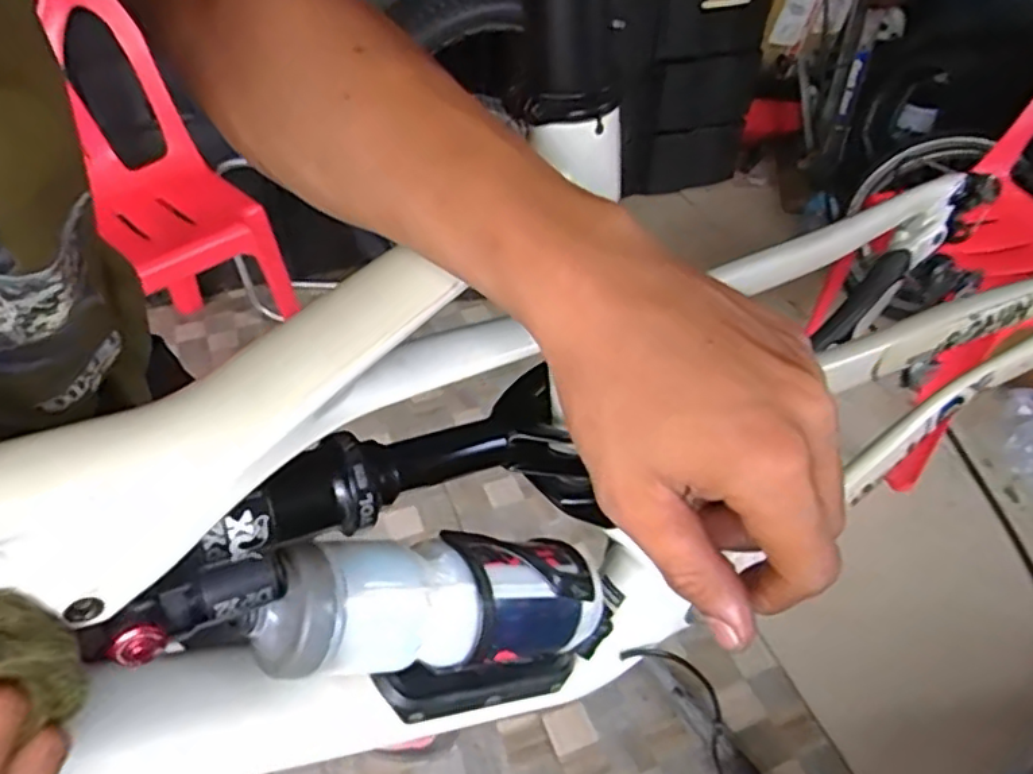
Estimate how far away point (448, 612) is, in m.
0.417
